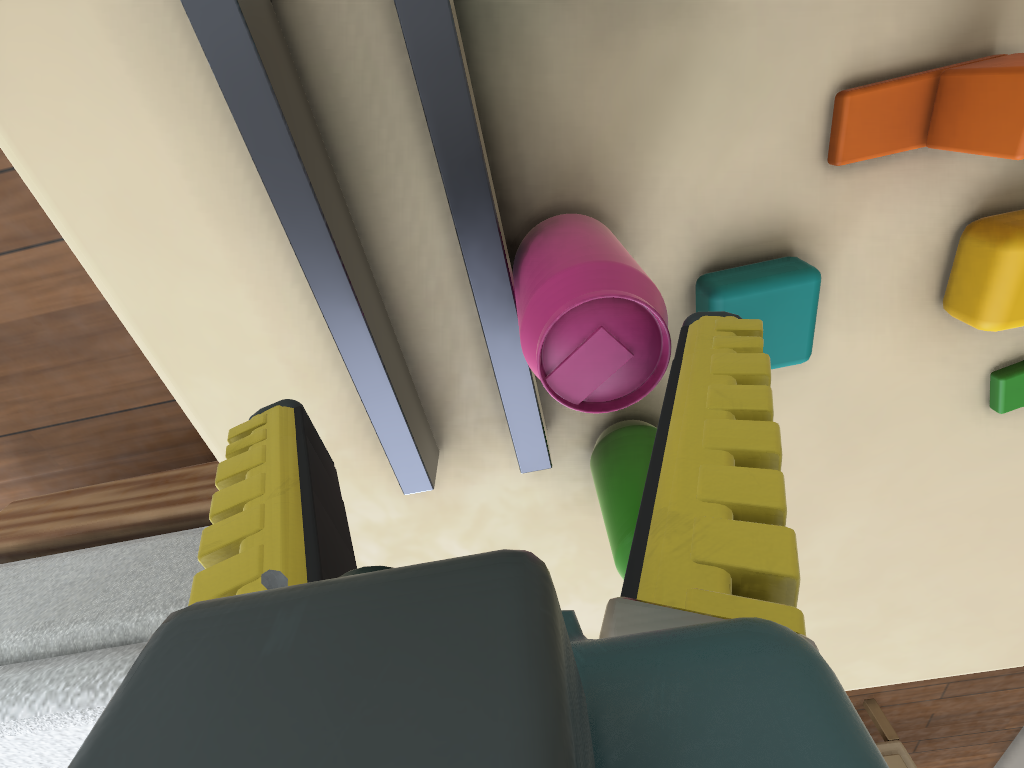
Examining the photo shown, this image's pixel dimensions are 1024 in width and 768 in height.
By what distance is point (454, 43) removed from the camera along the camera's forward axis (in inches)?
5.77

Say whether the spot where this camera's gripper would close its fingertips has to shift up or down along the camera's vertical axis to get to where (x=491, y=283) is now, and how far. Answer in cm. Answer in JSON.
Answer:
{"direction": "up", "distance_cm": 4.3}

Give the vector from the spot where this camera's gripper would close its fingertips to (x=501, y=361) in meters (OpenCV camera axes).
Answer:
(0.001, -0.014, 0.062)

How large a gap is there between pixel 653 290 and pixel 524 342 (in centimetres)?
4.0

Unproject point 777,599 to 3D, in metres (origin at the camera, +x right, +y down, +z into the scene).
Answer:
(0.036, 0.029, 0.065)

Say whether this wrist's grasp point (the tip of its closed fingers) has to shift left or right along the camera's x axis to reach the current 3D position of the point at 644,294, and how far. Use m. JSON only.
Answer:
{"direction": "right", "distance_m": 0.042}

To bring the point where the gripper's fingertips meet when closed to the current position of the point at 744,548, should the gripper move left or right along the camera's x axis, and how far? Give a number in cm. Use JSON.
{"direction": "right", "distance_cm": 3.7}

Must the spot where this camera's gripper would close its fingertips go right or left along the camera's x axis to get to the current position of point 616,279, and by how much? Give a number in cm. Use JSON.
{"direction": "right", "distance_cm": 3.4}

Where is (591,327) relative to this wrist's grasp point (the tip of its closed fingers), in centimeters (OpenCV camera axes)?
(2.7, -2.0, -0.8)

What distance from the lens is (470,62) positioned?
17.4cm

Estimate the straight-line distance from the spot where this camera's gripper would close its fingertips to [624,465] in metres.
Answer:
0.107

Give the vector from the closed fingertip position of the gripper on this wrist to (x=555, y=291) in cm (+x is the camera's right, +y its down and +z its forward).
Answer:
(1.7, -3.0, -0.6)

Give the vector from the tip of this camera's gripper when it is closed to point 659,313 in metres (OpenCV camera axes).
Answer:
(0.046, -0.024, -0.007)

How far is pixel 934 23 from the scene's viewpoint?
0.173m

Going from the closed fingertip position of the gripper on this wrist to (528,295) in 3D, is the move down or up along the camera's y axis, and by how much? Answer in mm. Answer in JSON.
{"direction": "up", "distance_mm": 31}

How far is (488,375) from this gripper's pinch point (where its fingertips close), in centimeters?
10.1

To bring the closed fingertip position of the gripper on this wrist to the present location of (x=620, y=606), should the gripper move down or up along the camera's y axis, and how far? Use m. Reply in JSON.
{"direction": "down", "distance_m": 0.024}

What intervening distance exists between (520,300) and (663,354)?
0.160 feet

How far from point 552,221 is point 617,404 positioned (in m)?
0.080

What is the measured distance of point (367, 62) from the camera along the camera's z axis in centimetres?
17.3
